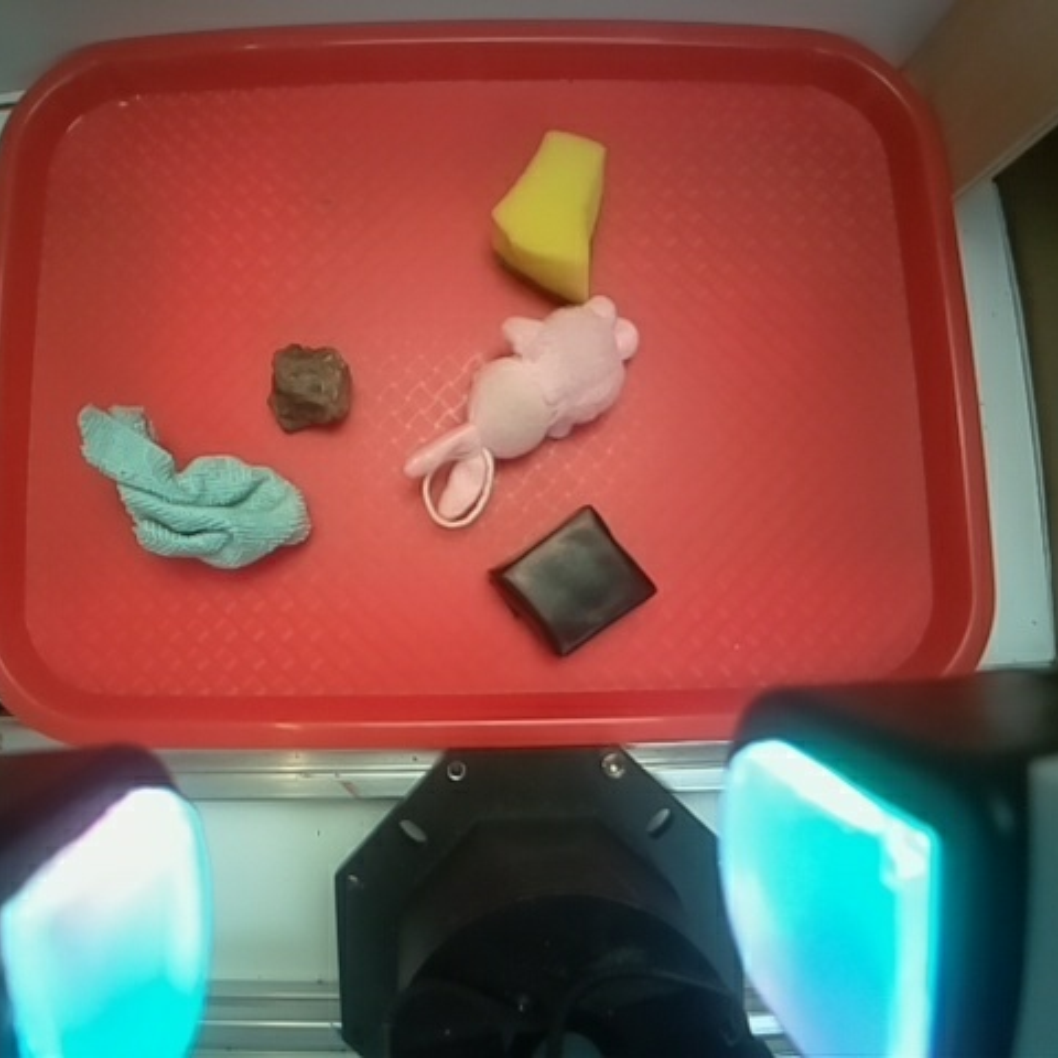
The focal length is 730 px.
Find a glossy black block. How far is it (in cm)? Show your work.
Pixel: (574, 578)
Edges: (522, 618), (621, 548)
Size in the image = √((621 - 522)² + (618 - 548)²) = 121 px
Physical size ≈ 4.5 cm
Depth = focal length × physical size / size in the image = 730 × 4.5 / 121 = 27.1 cm
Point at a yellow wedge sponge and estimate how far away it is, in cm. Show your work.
Pixel: (554, 214)
Edges: (536, 285), (557, 130)
Size in the image = √((557 - 536)² + (285 - 130)²) = 156 px
Physical size ≈ 5.9 cm
Depth = focal length × physical size / size in the image = 730 × 5.9 / 156 = 27.6 cm
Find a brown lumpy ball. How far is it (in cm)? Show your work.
Pixel: (309, 384)
Edges: (310, 347), (310, 428)
Size in the image = 428 - 347 = 81 px
Physical size ≈ 3.2 cm
Depth = focal length × physical size / size in the image = 730 × 3.2 / 81 = 28.8 cm
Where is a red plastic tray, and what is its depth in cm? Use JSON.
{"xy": [459, 682], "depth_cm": 28.7}
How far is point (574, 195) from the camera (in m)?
0.269
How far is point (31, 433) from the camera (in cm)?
29.7
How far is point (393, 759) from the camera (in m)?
0.285
